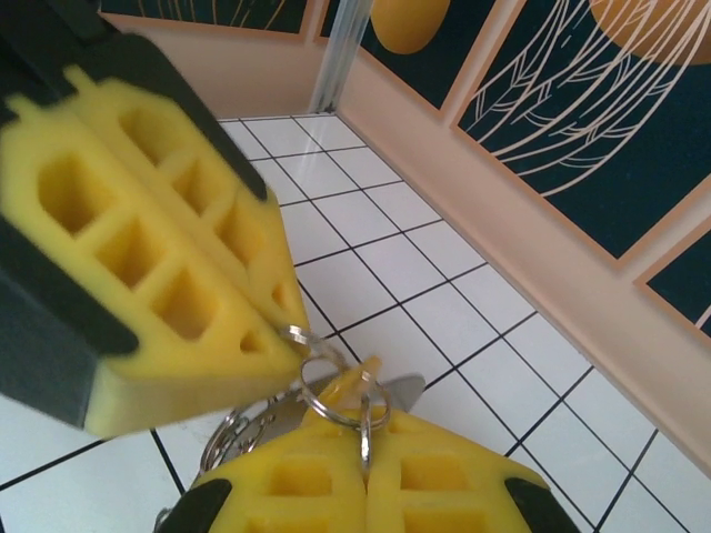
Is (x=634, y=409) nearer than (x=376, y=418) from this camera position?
No

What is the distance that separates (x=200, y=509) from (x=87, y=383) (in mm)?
26

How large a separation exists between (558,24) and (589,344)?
429 millimetres

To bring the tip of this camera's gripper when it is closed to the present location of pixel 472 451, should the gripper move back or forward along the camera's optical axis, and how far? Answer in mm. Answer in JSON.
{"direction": "back", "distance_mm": 23}

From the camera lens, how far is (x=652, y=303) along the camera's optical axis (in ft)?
1.805

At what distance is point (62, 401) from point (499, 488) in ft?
0.233

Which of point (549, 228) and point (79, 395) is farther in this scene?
point (549, 228)

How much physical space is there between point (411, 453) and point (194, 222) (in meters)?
0.054

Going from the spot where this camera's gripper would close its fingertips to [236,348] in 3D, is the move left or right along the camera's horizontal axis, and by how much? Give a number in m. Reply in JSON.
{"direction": "left", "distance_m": 0.023}

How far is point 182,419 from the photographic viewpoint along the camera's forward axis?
8.6cm

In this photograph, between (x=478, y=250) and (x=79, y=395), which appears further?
(x=478, y=250)

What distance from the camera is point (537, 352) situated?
56.1 cm

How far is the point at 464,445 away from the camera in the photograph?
0.072m

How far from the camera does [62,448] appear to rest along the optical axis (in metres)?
0.314

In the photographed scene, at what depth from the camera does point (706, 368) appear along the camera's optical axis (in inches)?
20.68

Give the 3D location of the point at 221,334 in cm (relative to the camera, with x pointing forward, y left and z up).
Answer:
(7.5, 2.3, -1.1)

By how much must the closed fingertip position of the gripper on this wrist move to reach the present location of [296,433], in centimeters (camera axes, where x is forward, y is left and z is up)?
(-1.5, 1.3, 0.5)

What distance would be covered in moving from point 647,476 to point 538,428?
13.6 cm

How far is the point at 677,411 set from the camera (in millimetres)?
560

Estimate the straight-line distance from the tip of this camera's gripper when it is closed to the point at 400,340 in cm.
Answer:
41.0

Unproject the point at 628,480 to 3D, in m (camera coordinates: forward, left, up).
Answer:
(0.471, -0.296, -0.227)

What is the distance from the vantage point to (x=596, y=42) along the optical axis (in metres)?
0.525

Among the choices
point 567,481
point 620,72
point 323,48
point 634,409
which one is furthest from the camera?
point 323,48

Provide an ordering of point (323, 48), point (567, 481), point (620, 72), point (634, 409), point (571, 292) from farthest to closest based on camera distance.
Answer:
point (323, 48) > point (571, 292) > point (634, 409) > point (620, 72) > point (567, 481)

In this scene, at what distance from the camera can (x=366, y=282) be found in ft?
1.779

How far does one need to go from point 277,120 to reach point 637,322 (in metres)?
0.617

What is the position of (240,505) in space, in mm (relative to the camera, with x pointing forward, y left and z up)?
(58, 15, -31)
